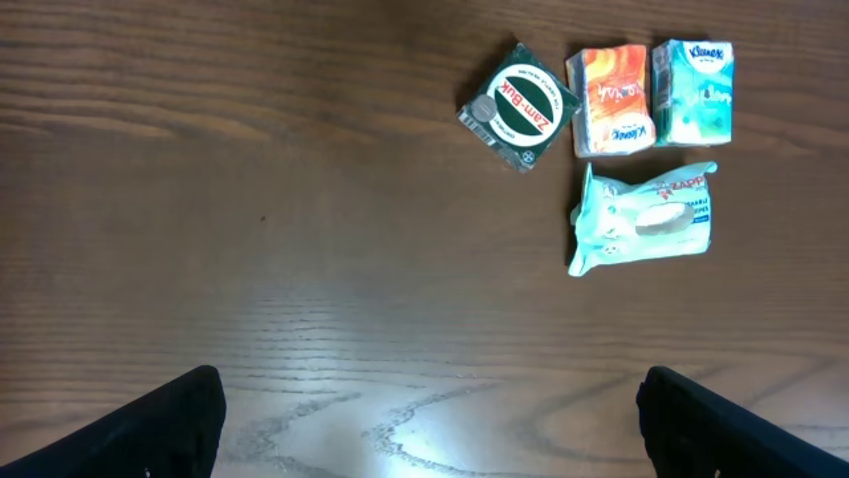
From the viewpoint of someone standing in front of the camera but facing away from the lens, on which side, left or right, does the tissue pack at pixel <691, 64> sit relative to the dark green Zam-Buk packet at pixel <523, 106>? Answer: right
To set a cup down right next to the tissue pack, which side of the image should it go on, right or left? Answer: right
